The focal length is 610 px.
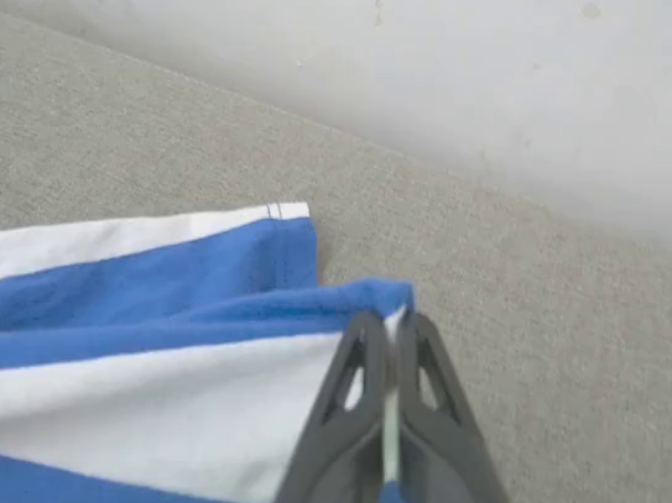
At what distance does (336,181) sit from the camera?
1.026ft

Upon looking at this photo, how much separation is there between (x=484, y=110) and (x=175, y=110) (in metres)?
0.206

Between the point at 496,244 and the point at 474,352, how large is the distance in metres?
0.064

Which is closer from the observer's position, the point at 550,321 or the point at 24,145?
the point at 550,321

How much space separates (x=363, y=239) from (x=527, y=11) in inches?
7.10

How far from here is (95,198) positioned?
0.988ft

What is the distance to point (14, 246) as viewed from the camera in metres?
0.253

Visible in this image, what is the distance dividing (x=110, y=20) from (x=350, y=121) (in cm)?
21.4

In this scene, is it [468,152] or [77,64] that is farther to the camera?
[468,152]

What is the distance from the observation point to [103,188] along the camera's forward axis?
1.003 ft

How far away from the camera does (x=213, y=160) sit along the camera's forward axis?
0.321 m

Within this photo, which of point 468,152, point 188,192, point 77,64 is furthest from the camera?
point 468,152

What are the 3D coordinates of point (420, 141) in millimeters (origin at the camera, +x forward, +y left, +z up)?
(474, -66, 85)

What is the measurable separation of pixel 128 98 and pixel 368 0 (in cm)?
16.1

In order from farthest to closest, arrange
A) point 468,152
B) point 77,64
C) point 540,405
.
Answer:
1. point 468,152
2. point 77,64
3. point 540,405

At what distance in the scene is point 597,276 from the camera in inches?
10.70

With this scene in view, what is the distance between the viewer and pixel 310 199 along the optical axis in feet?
0.993

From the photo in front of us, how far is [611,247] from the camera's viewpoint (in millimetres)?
284

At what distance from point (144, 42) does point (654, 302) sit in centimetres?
44.5

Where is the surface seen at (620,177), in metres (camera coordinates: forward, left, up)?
(0.414, -0.199, 0.053)

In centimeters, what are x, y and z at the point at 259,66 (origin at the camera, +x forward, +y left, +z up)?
(48.9, 5.7, 14.2)

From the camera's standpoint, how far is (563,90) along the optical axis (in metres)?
0.383

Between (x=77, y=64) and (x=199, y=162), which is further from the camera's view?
(x=77, y=64)
